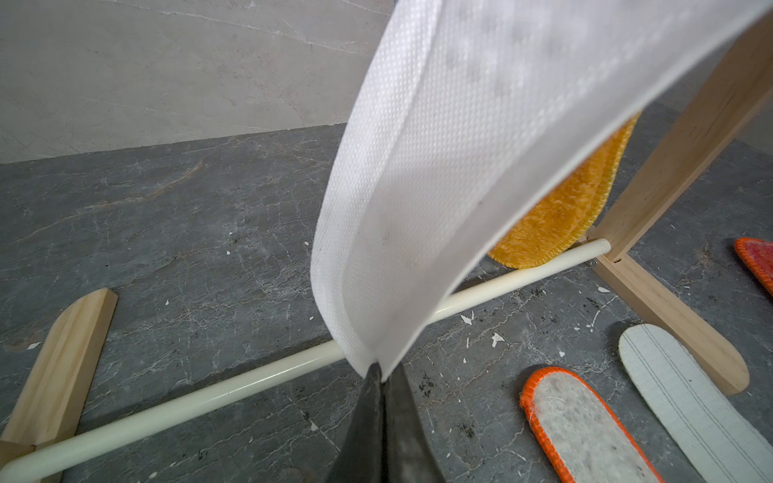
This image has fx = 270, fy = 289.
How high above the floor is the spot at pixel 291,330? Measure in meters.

Around 0.000 meters.

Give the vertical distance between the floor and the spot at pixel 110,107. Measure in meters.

Around 0.044 meters.

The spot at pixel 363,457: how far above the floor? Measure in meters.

Around 0.131 meters.

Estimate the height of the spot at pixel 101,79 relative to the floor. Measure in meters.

Around 0.075 meters.

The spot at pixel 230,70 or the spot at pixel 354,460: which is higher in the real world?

The spot at pixel 354,460.

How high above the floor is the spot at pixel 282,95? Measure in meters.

Around 0.038 meters.

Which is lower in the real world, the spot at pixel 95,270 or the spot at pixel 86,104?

The spot at pixel 95,270.

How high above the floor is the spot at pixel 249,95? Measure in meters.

Around 0.042 meters.

